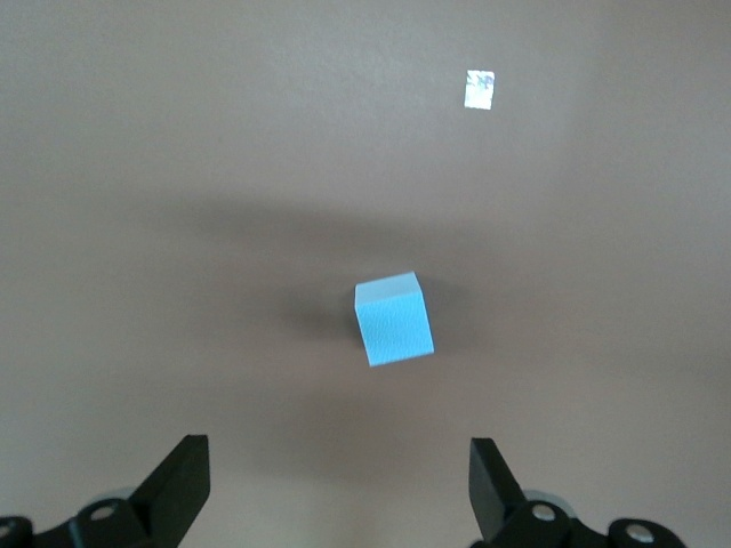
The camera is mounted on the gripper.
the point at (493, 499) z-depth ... 12 centimeters.
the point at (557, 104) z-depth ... 39 centimeters.
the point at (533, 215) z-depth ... 42 centimeters.
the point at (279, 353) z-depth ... 46 centimeters.
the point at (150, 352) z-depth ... 46 centimeters.
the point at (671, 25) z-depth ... 37 centimeters.
